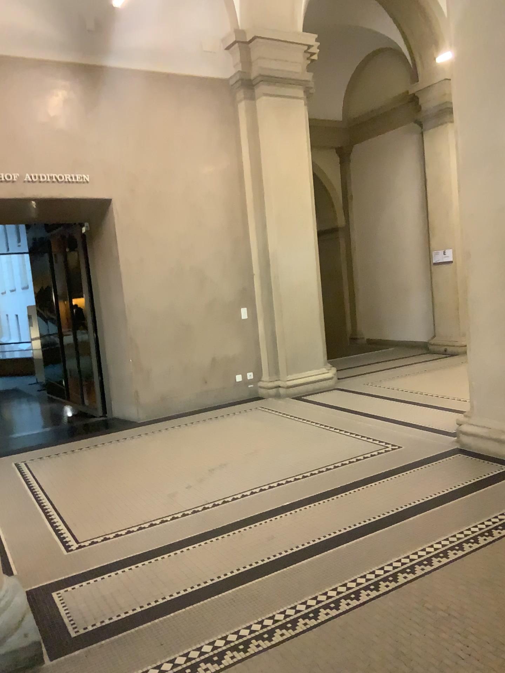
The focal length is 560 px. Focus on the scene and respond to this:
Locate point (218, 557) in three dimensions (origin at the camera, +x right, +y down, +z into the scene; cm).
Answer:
(-19, 131, 321)

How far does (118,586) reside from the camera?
117 inches

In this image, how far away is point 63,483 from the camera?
465cm

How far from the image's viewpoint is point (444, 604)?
2.57 meters

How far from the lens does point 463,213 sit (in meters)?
4.64

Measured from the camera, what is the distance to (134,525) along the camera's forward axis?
3.75 m

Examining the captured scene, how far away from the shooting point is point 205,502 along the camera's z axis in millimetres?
4055

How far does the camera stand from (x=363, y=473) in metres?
4.30

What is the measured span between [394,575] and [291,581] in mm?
518

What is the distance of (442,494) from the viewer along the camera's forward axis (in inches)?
147

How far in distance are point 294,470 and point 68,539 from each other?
1.80 meters

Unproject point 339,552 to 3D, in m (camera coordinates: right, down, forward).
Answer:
(0.49, 1.24, 3.13)

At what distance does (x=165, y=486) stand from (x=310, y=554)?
5.43 feet

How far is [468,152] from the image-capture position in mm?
4477

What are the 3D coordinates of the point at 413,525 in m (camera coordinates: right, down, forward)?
(0.97, 1.17, 3.35)

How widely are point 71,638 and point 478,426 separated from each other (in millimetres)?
3422
